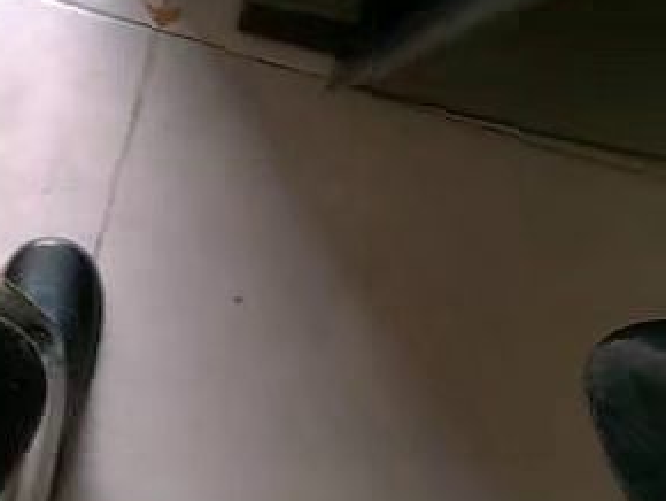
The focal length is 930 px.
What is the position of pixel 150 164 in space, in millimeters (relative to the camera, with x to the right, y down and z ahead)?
(-120, -56, 592)

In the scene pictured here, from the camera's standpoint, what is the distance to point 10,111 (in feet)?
1.889

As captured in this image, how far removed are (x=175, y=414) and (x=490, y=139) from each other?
0.277 meters

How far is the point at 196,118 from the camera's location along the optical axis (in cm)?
59.4

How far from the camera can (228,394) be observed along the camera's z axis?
0.610 meters

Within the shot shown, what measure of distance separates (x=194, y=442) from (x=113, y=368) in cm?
7.3

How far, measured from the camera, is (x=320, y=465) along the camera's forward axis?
625 millimetres

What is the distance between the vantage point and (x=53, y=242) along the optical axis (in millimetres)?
581

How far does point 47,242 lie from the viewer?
0.581m

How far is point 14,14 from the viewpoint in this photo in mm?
572

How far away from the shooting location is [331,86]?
1.989 feet

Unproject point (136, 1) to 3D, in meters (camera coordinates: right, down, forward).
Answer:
(-0.126, -0.159, 0.582)

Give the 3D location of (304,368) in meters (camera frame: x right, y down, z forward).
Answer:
(-0.021, 0.079, 0.616)

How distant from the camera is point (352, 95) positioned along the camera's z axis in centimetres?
60.9

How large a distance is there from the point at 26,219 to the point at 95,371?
0.110 m
